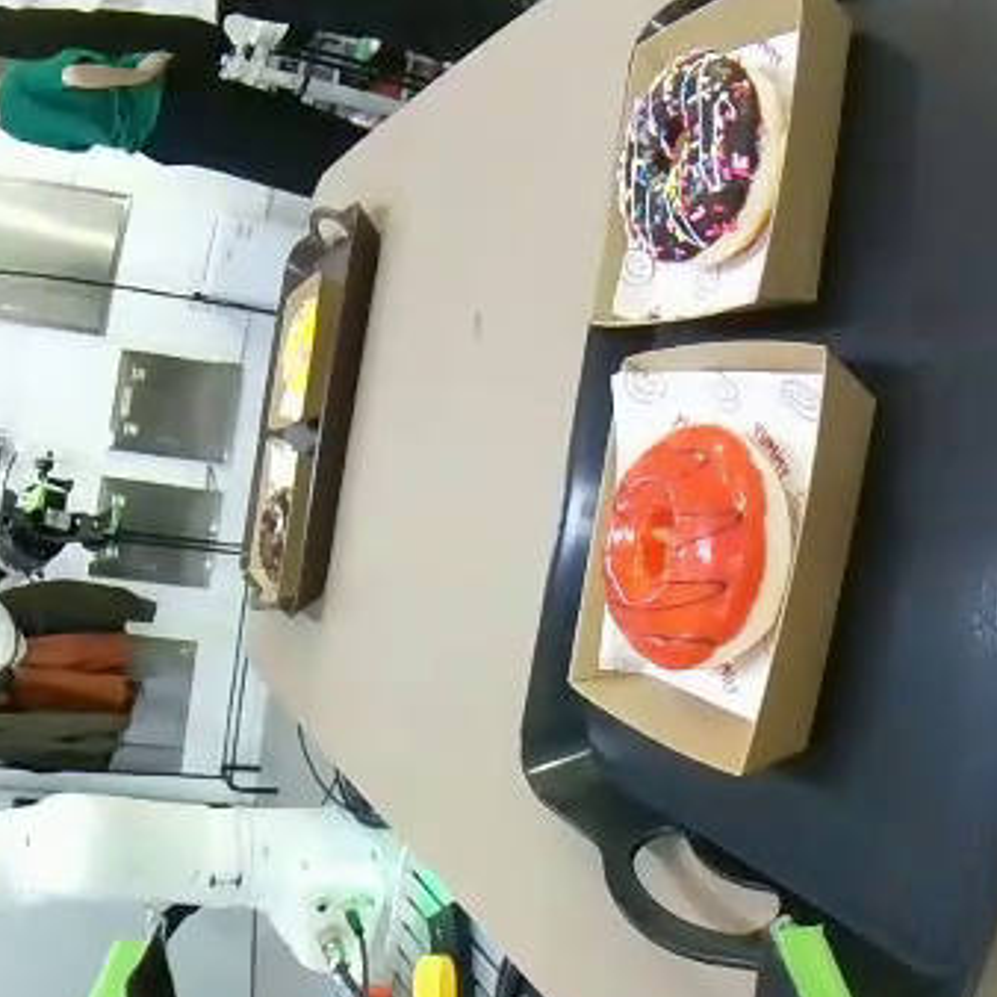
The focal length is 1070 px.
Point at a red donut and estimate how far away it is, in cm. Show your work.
Location: (691, 544)
Edges: (685, 426), (685, 668)
Size in pixels = 668 - 426 = 242 px
True size ≈ 9.3 cm
Distance = focal length × true size / size in pixels = 1070 × 9.3 / 242 = 41.1 cm
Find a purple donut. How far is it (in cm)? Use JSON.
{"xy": [703, 151], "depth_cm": 37.8}
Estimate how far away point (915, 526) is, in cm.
32.4
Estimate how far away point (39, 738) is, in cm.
418.6
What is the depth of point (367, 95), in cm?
289.5
